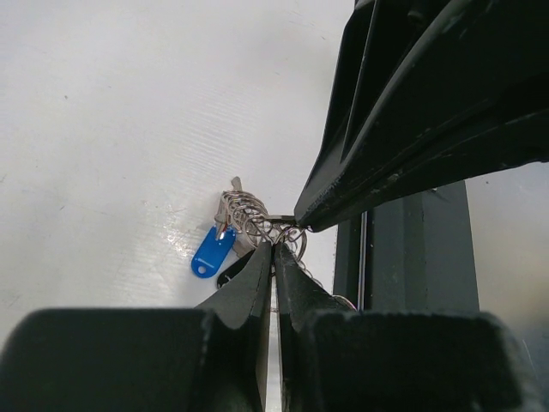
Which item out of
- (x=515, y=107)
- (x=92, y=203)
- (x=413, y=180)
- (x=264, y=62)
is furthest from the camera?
(x=264, y=62)

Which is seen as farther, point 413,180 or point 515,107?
point 413,180

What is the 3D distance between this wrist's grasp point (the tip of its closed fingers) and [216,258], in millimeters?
124

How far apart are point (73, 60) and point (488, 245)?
465 mm

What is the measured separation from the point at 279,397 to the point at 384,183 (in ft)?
0.688

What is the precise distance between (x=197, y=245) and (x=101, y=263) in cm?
7.0

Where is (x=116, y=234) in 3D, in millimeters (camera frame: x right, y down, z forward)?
(-119, 17, 249)

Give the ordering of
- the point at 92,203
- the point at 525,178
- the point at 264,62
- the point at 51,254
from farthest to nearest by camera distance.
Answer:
the point at 525,178
the point at 264,62
the point at 92,203
the point at 51,254

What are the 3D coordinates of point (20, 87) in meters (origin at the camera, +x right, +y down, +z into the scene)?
(-0.204, -0.098, 0.264)

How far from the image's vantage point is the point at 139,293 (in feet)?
0.789

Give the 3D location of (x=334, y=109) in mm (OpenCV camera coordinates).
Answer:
(22, -38, 126)

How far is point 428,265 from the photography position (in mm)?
342

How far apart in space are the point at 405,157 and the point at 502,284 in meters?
0.365

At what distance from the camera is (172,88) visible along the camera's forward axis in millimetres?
316

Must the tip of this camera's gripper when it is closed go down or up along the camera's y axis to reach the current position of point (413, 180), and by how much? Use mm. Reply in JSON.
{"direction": "up", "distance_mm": 26}

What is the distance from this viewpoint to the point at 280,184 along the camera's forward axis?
1.046ft

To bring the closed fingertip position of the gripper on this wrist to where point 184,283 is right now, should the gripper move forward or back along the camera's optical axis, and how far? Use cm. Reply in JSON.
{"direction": "forward", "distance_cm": 10.5}

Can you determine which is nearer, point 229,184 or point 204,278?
point 204,278

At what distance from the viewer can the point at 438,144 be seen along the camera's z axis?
84 mm

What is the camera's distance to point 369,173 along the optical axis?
0.100 m

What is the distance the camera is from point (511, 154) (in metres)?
0.079

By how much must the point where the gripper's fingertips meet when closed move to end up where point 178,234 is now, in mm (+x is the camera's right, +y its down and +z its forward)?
(-76, 1, 117)

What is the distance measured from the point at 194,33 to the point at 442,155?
1.121 feet

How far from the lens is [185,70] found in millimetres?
329

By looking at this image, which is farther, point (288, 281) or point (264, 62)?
point (264, 62)

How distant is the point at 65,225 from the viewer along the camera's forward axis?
0.240 metres

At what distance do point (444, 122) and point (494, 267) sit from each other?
14.62 inches
